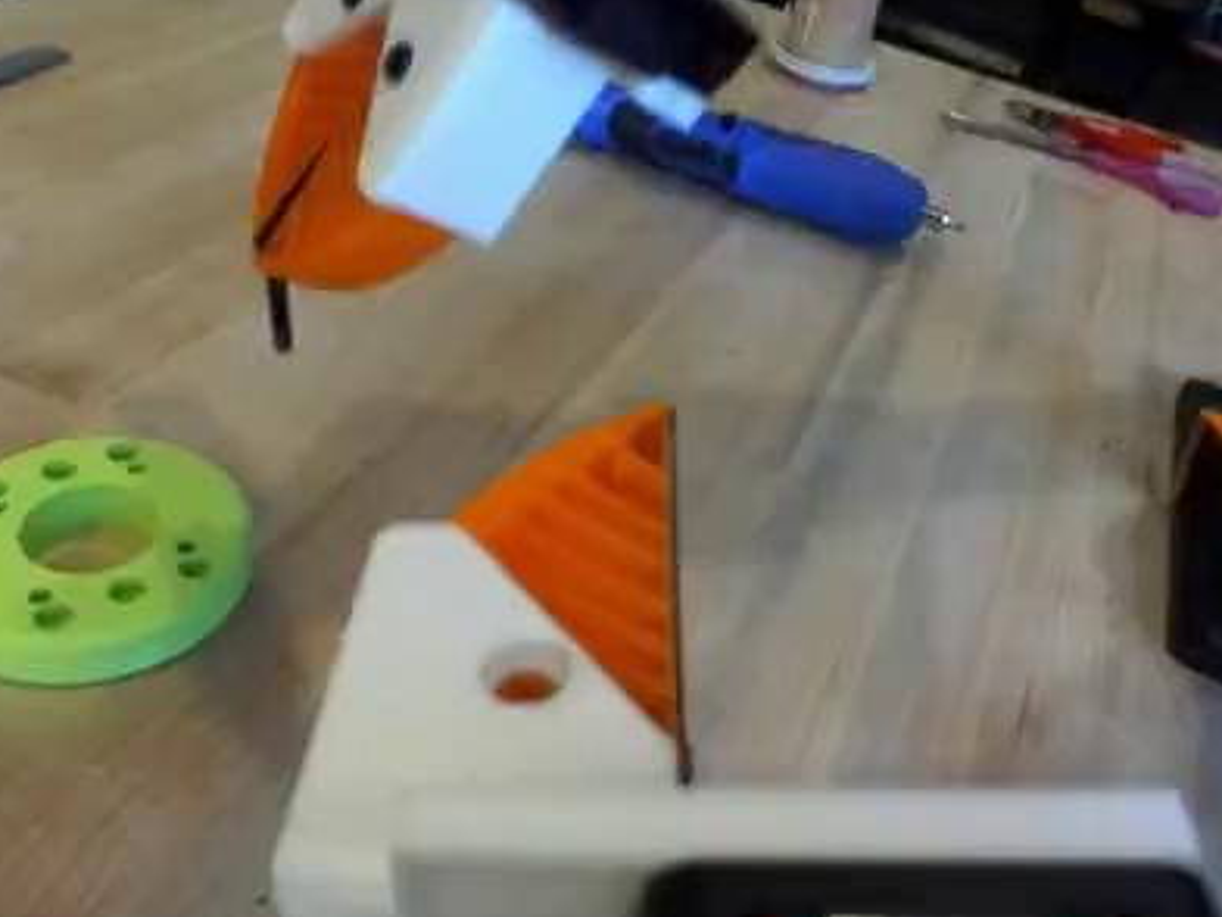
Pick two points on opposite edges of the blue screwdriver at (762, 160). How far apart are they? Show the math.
Physical size ~ 4.4 cm
Edges: (748, 203), (774, 126)
Apparent size = sqrt((774 - 748)**2 + (203 - 126)**2) = 81 px
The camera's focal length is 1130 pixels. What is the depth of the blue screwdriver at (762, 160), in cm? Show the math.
Depth = focal length * physical size / apparent size = 1130 * 4.4 / 81 = 61.4 cm
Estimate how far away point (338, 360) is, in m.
0.456
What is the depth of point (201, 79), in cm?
63.6
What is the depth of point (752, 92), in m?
0.784
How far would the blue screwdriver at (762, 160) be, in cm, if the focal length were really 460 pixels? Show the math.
Depth = focal length * physical size / apparent size = 460 * 4.4 / 81 = 25.0 cm
